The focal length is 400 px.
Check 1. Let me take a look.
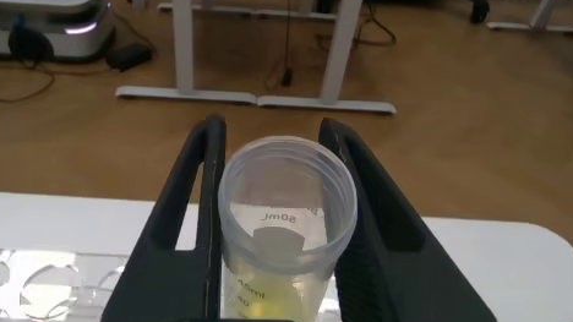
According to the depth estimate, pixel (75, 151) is 1.3m from the camera.
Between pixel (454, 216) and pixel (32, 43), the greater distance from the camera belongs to pixel (32, 43).
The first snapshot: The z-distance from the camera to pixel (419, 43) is 2.3m.
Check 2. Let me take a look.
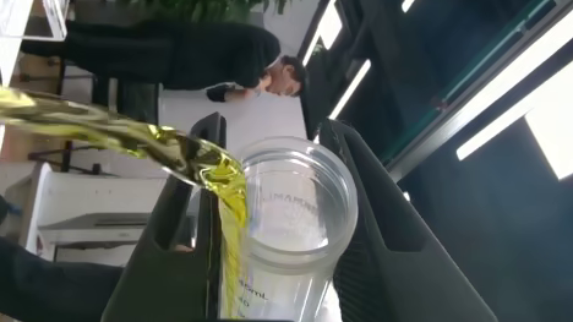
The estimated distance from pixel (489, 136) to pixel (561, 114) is 0.6m.
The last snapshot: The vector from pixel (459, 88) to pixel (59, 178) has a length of 3.1m.
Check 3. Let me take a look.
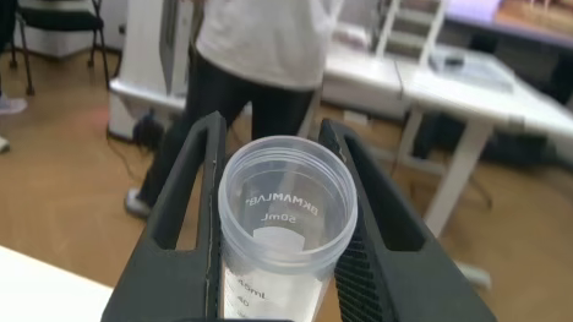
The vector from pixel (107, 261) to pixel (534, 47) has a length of 2.6m.
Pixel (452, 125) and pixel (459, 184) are 1.4m apart.
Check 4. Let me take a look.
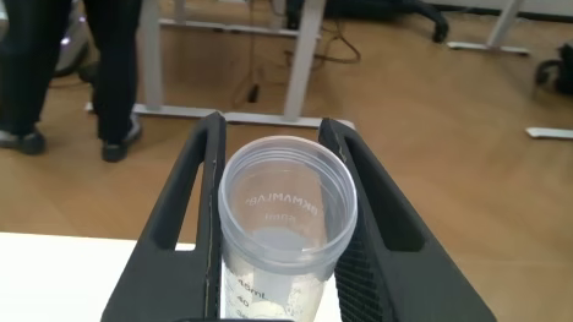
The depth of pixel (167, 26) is 2.4m.
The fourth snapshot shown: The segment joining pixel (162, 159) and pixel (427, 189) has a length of 1.0m.
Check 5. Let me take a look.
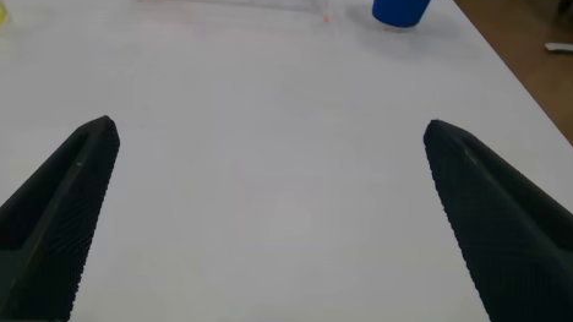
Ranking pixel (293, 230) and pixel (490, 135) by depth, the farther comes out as pixel (490, 135).
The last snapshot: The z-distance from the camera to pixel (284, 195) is 0.3m.
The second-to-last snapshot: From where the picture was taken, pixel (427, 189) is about 1.6m away.
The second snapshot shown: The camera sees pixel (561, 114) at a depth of 2.9m.
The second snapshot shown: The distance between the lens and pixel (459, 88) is 3.5m.
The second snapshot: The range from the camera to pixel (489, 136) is 3.5m.
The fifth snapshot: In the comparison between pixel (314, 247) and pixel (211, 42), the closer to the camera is pixel (314, 247).
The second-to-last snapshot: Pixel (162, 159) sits 1.5m from the camera.
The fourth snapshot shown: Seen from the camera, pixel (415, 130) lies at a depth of 1.9m.
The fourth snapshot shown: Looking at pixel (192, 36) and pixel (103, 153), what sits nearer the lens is pixel (103, 153).
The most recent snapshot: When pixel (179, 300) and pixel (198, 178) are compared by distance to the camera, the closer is pixel (179, 300).
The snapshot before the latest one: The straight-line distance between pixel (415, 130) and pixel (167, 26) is 1.6m.
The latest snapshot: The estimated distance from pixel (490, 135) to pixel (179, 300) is 0.3m.
